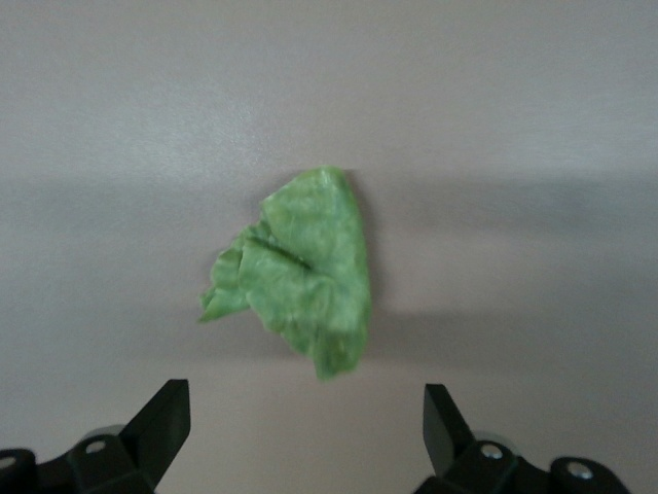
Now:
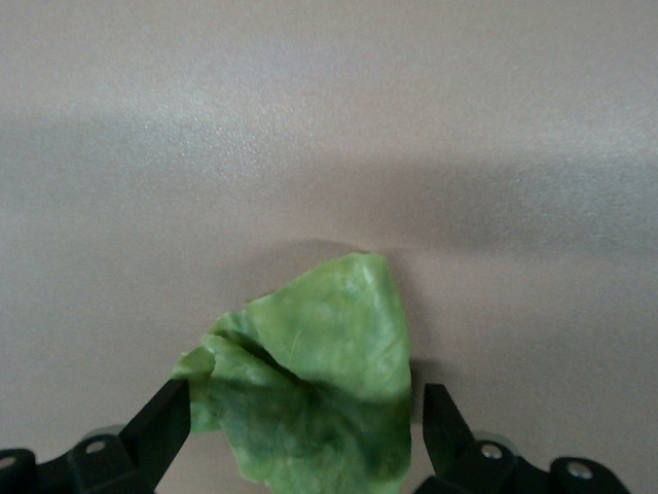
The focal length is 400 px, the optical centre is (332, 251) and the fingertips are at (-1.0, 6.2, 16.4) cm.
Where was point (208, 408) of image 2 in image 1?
[239, 290]
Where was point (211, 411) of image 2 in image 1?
[241, 292]
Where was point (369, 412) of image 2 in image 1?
[339, 265]
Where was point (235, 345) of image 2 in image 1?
[254, 242]
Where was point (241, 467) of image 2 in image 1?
[265, 325]
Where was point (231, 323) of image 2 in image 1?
[250, 232]
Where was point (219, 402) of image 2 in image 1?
[247, 281]
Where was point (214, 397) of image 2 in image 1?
[243, 278]
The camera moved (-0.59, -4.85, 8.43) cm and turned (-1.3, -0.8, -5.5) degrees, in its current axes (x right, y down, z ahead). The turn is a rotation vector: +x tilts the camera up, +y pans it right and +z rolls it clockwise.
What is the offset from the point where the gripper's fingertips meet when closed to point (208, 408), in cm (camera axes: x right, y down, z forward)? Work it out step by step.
In image 1: (239, 290)
Lens distortion: small
With the camera's turn undone = (239, 290) rotated by (1.3, 0.8, 5.5) degrees = (242, 272)
Disparity in y = 272 - 408 = -136 px
Pixels from centre = 272 - 251 = 21 px
Depth = (focal length * move down - pixels from centre * move ahead) / disparity = (400 * (-4.85) - 21 * 8.43) / (-136) = (-1940 - 177.03) / (-136) = -2117.03 / (-136) = 15.6 cm
Right of the camera = (x - centre x) * depth / focal length = (208 - 332) * 15.6 / 400 = -4.8 cm
Down from the camera = (y - centre y) * depth / focal length = (408 - 251) * 15.6 / 400 = 6.1 cm
From the fingertips = (right, down, depth) - fingertips = (-4.8, 6.1, 15.6) - (-1.0, 6.2, 16.4) = (-3.8, -0.1, -0.8) cm
Between the fingers? maybe
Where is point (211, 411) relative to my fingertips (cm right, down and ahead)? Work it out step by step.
In image 1: (241, 292)
Lens distortion: small
With the camera's turn undone = (241, 292) rotated by (1.3, 0.8, 5.5) degrees = (244, 274)
Disparity in y = 274 - 411 = -137 px
Pixels from centre = 274 - 251 = 23 px
Depth = (focal length * move down - pixels from centre * move ahead) / disparity = (400 * (-4.85) - 23 * 8.43) / (-137) = (-1940 - 193.89) / (-137) = -2133.89 / (-137) = 15.6 cm
Right of the camera = (x - centre x) * depth / focal length = (211 - 332) * 15.6 / 400 = -4.7 cm
Down from the camera = (y - centre y) * depth / focal length = (411 - 251) * 15.6 / 400 = 6.2 cm
From the fingertips = (right, down, depth) - fingertips = (-4.7, 6.2, 15.6) - (-1.0, 6.2, 16.4) = (-3.7, 0.0, -0.8) cm
Between the fingers? maybe
